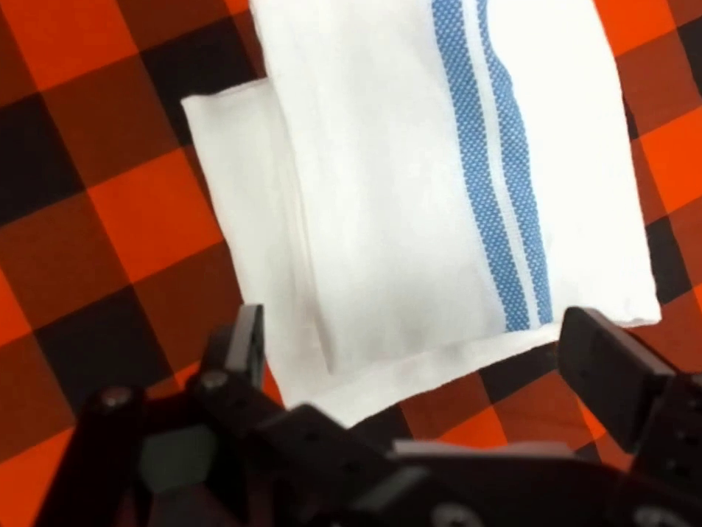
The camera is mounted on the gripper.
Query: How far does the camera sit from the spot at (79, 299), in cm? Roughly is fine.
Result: 20
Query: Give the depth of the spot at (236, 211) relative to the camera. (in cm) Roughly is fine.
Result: 21
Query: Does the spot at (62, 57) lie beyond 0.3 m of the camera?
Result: Nope
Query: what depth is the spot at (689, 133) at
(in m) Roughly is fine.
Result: 0.28
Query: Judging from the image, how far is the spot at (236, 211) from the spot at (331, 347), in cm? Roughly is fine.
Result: 6
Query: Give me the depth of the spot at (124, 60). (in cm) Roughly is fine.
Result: 20
